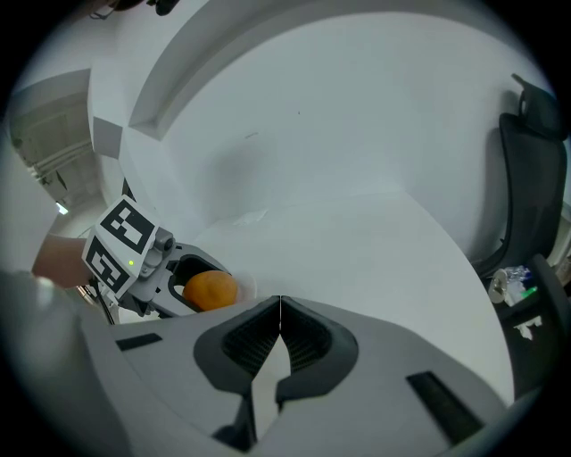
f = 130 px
<question>Along the viewing direction, how far away is the surface at (236, 130)? Tell me briefly.</question>
<answer>Somewhere near 0.402m.</answer>
<question>what depth is the surface at (314, 197) at
Tell me briefly.</question>
<answer>Approximately 0.447m.</answer>
<question>Ranking the surface at (252, 130) and the surface at (339, 296) by distance from the camera, which comes out farther? Answer in a sentence.</question>
<answer>The more distant is the surface at (252, 130).</answer>
<question>Which is closer: the surface at (377, 236), the surface at (301, 202)? Tell me briefly.</question>
<answer>The surface at (377, 236), by the look of it.</answer>
<question>How far away from the viewer does the surface at (276, 103) sit? Answer in a sentence.</question>
<answer>The depth is 0.319m.</answer>
<question>What distance separates the surface at (252, 130) from the surface at (301, 202)? Tell me briefly.</question>
<answer>Just about 0.301m.</answer>
